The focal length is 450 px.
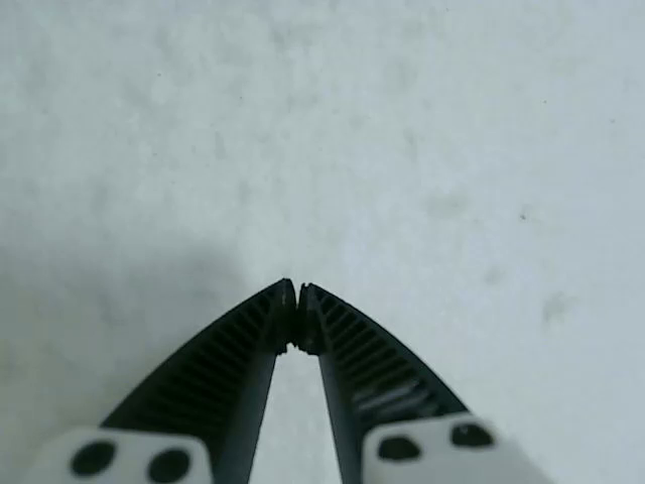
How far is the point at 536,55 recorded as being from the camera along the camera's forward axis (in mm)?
229

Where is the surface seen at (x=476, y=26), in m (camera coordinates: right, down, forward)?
(0.067, -0.103, 0.218)

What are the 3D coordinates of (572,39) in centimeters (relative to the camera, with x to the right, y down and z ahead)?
(12.3, -10.5, 23.6)

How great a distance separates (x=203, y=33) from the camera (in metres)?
0.174

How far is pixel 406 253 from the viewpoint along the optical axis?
20.0 centimetres

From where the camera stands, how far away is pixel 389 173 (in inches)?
7.91

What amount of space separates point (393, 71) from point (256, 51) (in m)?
0.062

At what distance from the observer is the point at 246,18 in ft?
0.592

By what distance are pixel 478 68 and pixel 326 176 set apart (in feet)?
0.319

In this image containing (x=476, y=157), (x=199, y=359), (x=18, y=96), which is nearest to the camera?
(x=199, y=359)

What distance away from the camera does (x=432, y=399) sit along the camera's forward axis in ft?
0.296

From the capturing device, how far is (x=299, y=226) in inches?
7.22

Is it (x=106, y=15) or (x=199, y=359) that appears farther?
(x=106, y=15)

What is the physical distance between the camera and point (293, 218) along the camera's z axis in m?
0.183

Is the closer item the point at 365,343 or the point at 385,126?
the point at 365,343

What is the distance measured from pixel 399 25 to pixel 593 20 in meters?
0.118

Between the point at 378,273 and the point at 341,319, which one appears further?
the point at 378,273

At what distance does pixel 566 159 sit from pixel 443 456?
0.651 feet

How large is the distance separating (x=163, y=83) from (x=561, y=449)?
0.761 ft

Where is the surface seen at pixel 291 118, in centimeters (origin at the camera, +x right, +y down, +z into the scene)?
(-1.8, -5.1, 18.6)

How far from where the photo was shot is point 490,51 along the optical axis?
222mm

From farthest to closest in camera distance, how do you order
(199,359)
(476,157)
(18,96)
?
(476,157) > (18,96) > (199,359)

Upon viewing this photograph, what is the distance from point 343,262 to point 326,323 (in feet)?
0.255
